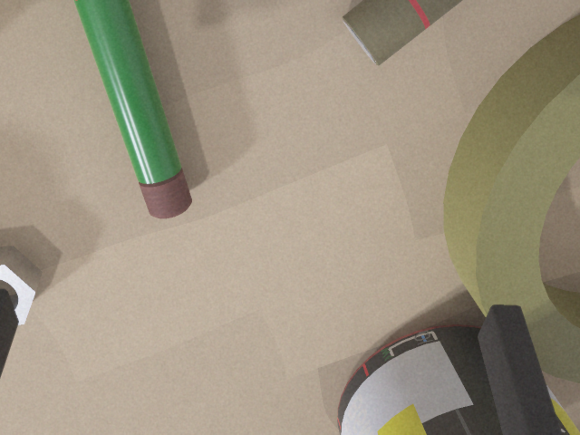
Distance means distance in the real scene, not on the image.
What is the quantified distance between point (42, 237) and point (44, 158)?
2.4 centimetres

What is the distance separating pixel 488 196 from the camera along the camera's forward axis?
0.164 m

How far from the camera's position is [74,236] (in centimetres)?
18.0

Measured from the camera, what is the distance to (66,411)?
0.208 m

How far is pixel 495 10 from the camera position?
0.167 meters

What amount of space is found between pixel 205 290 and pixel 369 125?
6.6cm

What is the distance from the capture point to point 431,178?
18.7 centimetres

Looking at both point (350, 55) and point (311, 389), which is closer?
point (350, 55)

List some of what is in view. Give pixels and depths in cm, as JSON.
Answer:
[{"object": "marker", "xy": [136, 104], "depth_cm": 15.3}]

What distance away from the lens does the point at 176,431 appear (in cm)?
21.8

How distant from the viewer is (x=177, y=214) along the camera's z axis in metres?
0.168

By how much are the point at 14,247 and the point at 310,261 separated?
82 mm

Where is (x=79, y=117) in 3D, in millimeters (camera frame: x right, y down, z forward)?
(-52, -25, 164)

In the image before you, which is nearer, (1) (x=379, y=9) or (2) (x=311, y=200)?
(1) (x=379, y=9)

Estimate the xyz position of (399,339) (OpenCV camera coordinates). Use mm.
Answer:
(33, 37, 206)

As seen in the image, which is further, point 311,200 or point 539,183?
point 311,200

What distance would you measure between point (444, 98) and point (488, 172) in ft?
0.079

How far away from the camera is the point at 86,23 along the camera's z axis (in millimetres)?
145
